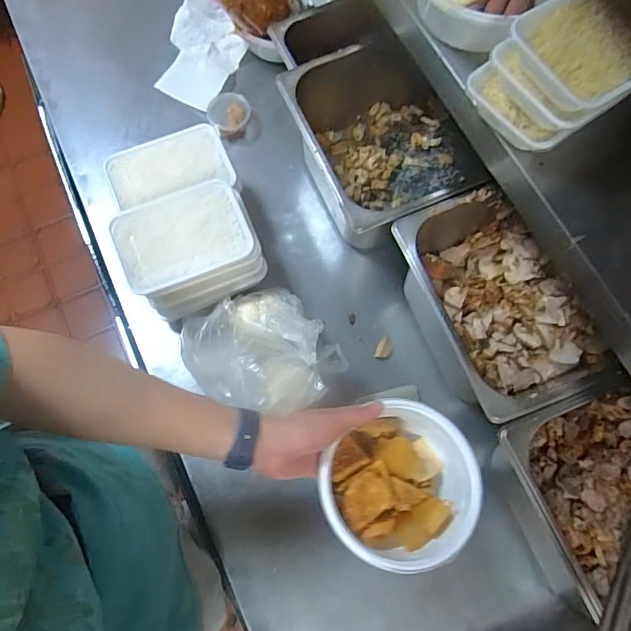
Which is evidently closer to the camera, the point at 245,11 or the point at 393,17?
the point at 393,17

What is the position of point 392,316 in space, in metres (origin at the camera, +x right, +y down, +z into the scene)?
(0.110, 0.004, 0.713)

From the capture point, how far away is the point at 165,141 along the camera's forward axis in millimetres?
667

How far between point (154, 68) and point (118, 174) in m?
0.325

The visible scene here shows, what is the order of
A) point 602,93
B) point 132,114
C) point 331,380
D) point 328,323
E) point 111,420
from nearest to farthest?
point 111,420 → point 602,93 → point 331,380 → point 328,323 → point 132,114

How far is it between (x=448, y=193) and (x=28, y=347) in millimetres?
500

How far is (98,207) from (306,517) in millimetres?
586

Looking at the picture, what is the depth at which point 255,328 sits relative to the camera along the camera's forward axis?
1.944ft

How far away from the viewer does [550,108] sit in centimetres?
48.3

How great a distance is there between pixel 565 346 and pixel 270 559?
47.5 cm

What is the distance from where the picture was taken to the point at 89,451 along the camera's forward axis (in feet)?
1.559

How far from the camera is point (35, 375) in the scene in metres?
0.363

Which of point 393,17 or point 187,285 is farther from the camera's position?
point 393,17

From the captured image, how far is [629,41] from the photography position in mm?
477

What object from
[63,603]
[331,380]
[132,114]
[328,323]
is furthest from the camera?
[132,114]

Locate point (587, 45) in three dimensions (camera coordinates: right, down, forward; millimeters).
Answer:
(248, -248, 472)

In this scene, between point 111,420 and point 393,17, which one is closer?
point 111,420

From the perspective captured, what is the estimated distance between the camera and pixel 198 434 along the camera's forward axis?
42.1 cm

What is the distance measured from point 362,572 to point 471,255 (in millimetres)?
459

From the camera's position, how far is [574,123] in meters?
0.480

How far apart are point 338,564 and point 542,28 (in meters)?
0.632

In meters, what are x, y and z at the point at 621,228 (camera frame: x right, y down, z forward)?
(0.317, -0.088, 0.527)

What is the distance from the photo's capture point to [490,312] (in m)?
0.680
